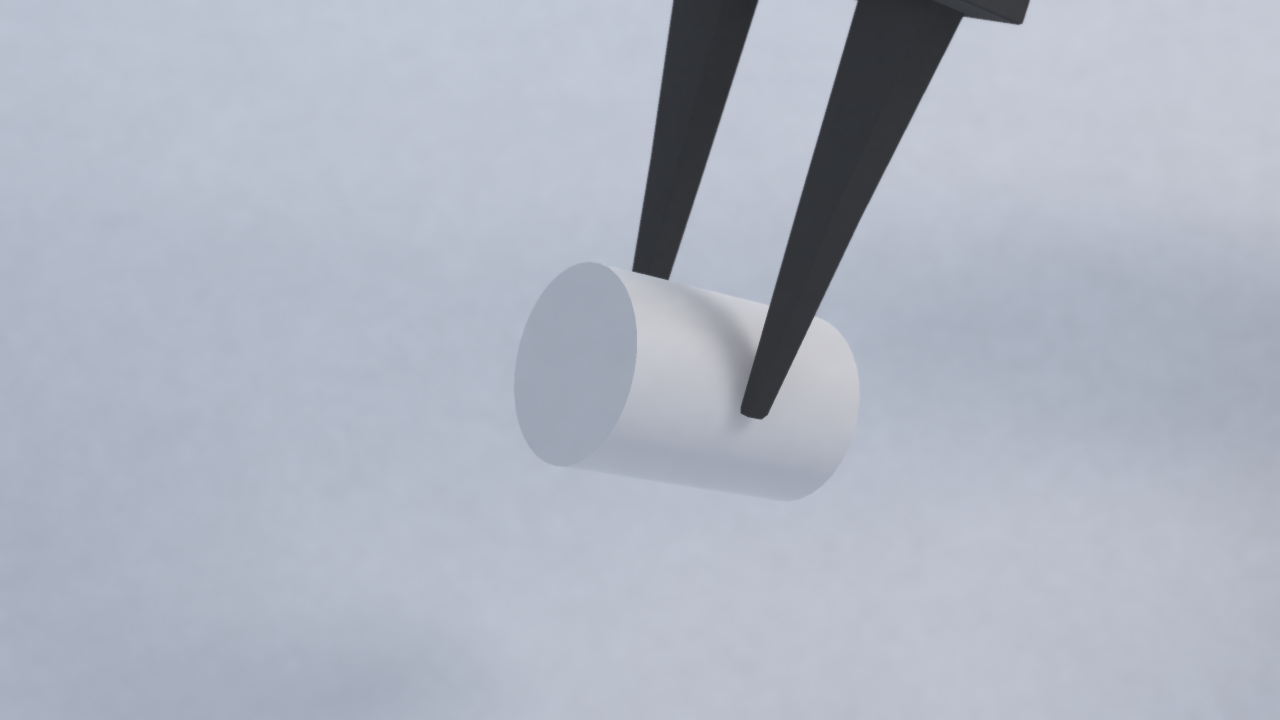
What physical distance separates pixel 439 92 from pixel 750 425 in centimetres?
41.0

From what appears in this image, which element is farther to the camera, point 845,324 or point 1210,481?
point 845,324

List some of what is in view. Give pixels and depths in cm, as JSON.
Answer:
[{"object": "cylinder", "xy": [677, 387], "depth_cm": 39.1}]

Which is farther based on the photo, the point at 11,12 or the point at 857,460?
the point at 11,12

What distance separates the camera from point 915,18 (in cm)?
37.4

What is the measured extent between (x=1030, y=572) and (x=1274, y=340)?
16.0 centimetres

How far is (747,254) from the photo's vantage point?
2.186 feet

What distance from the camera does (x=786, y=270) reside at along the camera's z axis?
0.396 meters

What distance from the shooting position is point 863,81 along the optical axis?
384 mm

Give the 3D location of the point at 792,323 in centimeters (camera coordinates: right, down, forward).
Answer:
(3.4, -0.8, 39.4)

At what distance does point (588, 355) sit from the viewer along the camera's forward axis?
398 mm

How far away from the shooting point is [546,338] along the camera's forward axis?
0.412m

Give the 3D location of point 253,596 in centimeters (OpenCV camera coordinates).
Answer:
(-11.4, 7.0, 51.6)

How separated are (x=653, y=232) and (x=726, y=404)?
59 mm

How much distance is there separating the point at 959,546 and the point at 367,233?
273 mm

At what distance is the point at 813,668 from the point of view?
1.610 ft

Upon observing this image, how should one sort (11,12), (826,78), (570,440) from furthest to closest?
(11,12), (826,78), (570,440)

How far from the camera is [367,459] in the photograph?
56.7 centimetres
